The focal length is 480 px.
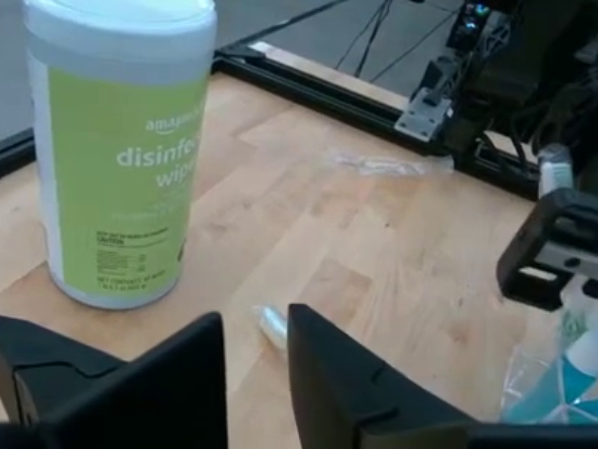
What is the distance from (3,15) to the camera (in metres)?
2.971

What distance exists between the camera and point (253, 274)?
16.89 inches

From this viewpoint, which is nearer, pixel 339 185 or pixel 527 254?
pixel 527 254

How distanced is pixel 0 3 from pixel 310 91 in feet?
11.185

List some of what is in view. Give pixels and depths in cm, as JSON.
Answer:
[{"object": "green wipes canister", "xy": [119, 134], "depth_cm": 25.9}]

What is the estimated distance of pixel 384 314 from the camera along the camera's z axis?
1.423ft

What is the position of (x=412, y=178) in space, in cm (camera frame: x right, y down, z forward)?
(14.4, -5.9, 64.2)

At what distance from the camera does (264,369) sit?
0.355 metres

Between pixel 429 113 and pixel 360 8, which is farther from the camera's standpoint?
pixel 360 8

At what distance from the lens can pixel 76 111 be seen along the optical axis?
0.820ft

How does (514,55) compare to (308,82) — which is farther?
(308,82)

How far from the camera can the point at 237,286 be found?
0.412 meters

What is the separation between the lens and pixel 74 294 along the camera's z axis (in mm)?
346

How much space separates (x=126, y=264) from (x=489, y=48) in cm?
47.7

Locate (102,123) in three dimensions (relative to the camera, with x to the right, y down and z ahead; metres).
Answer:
(-0.108, -0.055, 0.254)

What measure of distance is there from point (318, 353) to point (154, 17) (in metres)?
0.218

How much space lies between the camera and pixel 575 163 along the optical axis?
0.320m

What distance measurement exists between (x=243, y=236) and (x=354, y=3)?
189.21 inches
